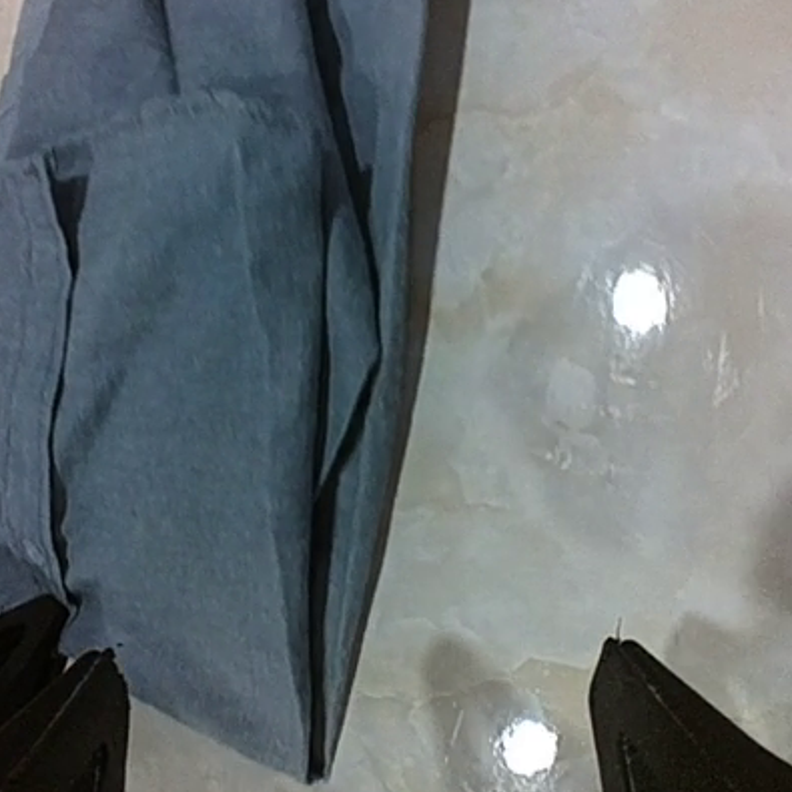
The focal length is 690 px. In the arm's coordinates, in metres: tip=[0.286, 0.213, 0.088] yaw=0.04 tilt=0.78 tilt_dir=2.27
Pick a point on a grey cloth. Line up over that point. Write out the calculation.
Grey cloth: pixel (159, 446)
Where the gripper would land: (526, 588)
Offset right in the picture ≈ -0.107 m
Offset up in the picture ≈ 0.038 m
Picture right, in the arm's axes = (cos(yaw), sin(yaw)) = (cos(0.04), sin(0.04)) = (0.999, 0.040)
Picture up, in the arm's axes = (-sin(yaw), cos(yaw)) = (-0.040, 0.999)
Move = offset right · picture right + offset up · picture up = -0.107 · (0.999, 0.040) + 0.038 · (-0.040, 0.999) = (-0.108, 0.034) m
Target = tip + move = (0.286, 0.213) + (-0.108, 0.034) = (0.178, 0.247) m
Distance to move = √((-0.108)² + 0.034²) = 0.113 m
Already lined up (within 0.02 m)? 0.113 ≥ 0.02, so no
